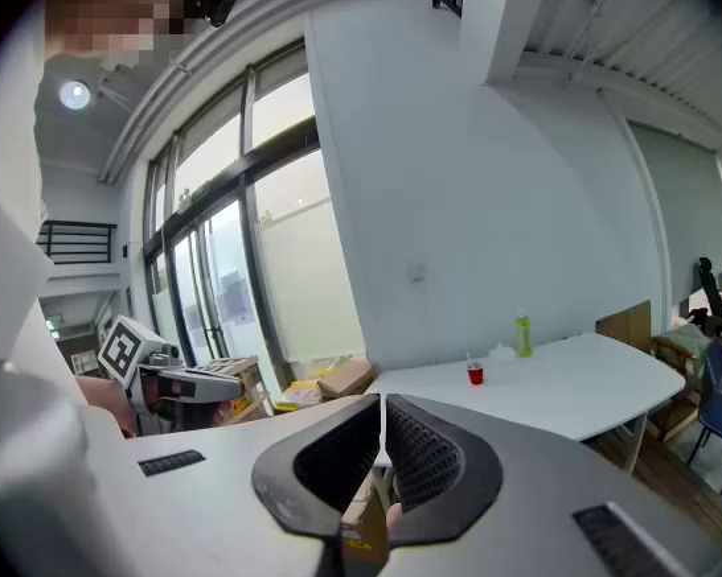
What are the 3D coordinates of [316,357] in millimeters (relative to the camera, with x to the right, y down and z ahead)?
(-347, 525, 1488)

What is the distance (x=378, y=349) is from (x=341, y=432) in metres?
1.021

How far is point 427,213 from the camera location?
3.137 ft

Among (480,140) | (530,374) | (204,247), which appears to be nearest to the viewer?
(530,374)

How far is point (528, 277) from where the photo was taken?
82.3 centimetres

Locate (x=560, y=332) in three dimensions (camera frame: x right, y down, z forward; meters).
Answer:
(1.080, 0.233, 0.770)

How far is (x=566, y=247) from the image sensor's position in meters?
0.743

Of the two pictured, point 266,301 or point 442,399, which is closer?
point 442,399

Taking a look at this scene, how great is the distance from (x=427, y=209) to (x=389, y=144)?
445mm

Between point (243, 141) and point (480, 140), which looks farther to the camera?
point (243, 141)

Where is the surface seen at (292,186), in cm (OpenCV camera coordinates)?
(-55.6, -81.3, 150.0)

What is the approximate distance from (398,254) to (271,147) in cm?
141.3

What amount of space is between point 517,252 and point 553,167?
59.1 centimetres

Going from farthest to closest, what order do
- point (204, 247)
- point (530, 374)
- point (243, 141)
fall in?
point (204, 247), point (243, 141), point (530, 374)

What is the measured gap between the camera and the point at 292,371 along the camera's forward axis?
1.584 meters

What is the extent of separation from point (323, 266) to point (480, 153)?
1203 mm

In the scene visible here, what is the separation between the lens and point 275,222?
1.543 metres

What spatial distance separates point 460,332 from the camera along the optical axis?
3.084 ft

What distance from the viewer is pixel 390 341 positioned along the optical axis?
1.042 meters

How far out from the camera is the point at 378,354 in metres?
1.056

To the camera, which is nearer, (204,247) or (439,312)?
(439,312)

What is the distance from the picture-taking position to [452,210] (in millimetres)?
920

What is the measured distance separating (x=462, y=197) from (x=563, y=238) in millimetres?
617
